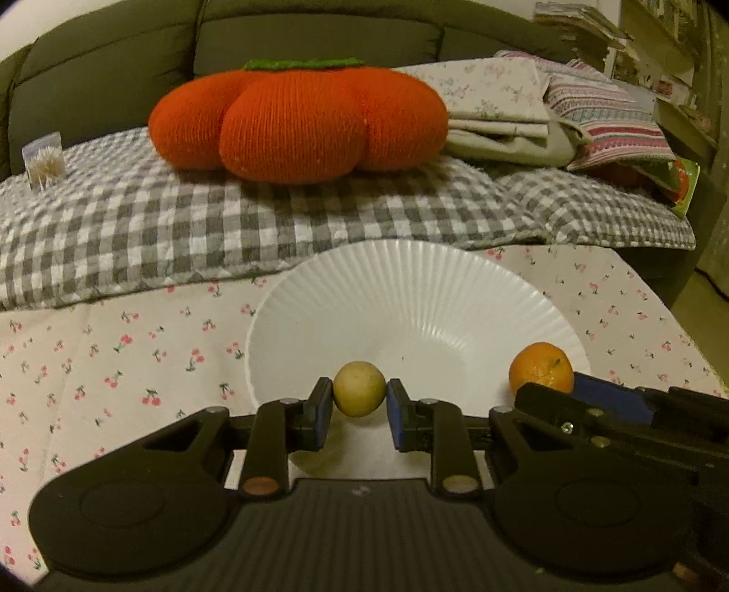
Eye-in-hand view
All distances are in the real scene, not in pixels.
A straight line from the spot at pixel (436,166) to the spot at pixel (296,302) would be 28.0 cm long.
The distance from the camera to the spot at pixel (362,124) comes out to 26.6 cm.
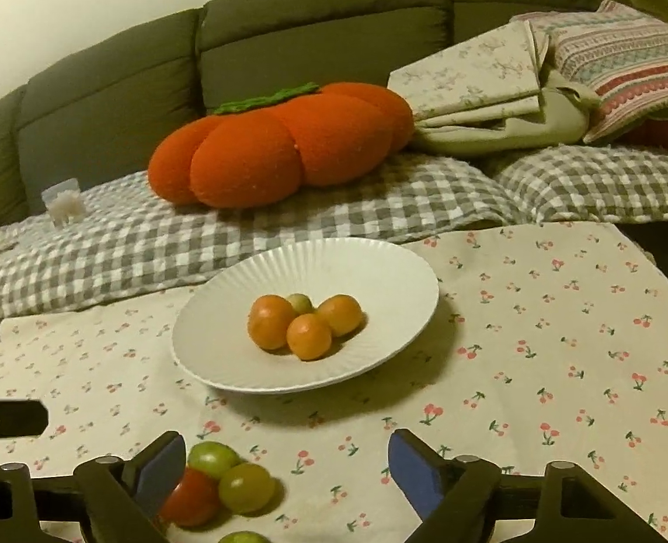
A straight line from the spot at pixel (451,30) to the spot at pixel (644,416) would be 89.0 cm long.
The distance from the camera to the spot at pixel (151,263) comes out to 48.2 cm.
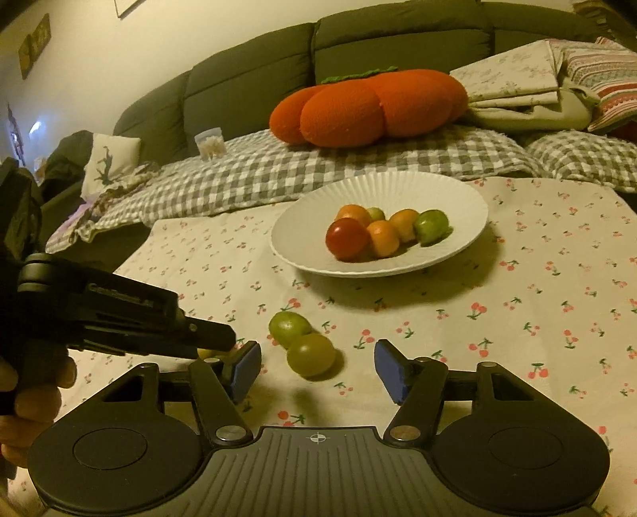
A straight line from the spot at pixel (222,467) to the spot at pixel (541,363) would be 18.7 cm long.
The distance from the camera to the spot at pixel (309,382) comes out to 18.7 cm.
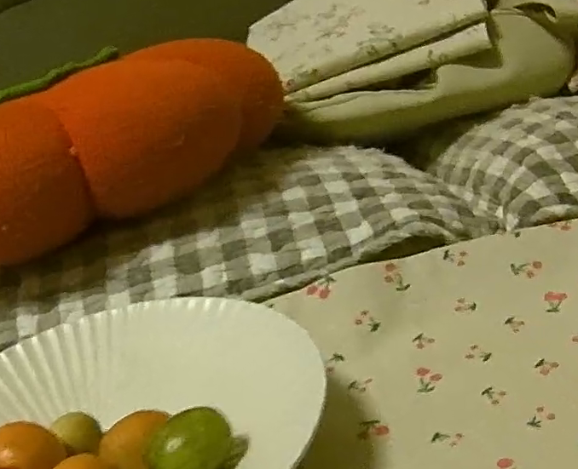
A straight line from the spot at pixel (548,62) to the spot at pixel (131,466) would be 47.6 cm long.
The distance from the camera to the spot at pixel (231,391) comes out to 27.0 cm.
